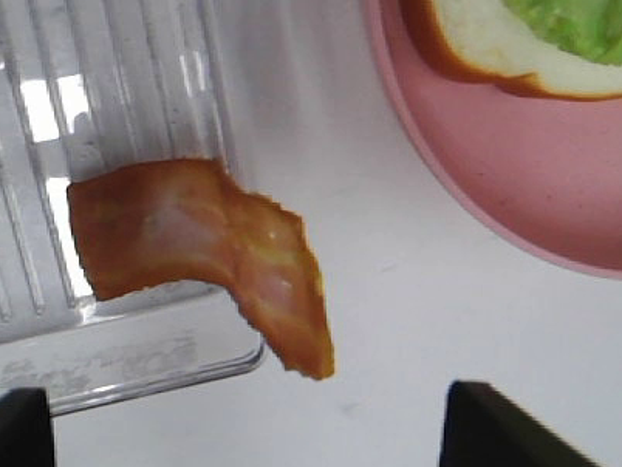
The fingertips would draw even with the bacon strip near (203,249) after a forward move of 5.0 inches.
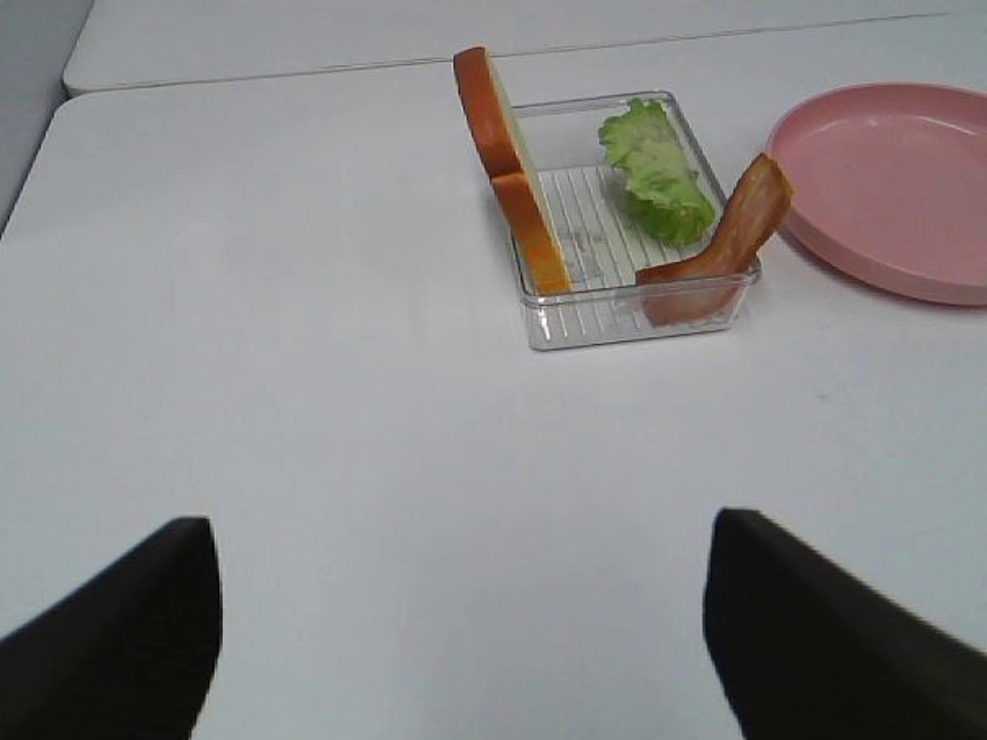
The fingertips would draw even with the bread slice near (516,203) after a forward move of 13.4 inches.
